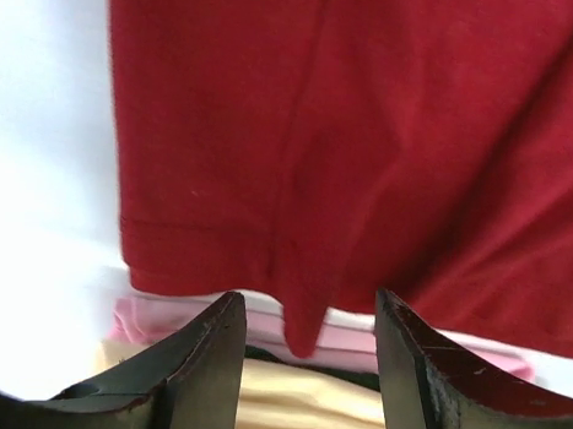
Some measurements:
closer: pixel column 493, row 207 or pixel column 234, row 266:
pixel column 493, row 207
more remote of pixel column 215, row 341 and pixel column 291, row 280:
pixel column 291, row 280
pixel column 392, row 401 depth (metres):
0.111
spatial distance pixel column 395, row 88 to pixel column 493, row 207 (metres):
0.049
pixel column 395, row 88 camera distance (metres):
0.131
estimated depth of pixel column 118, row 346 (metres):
0.184
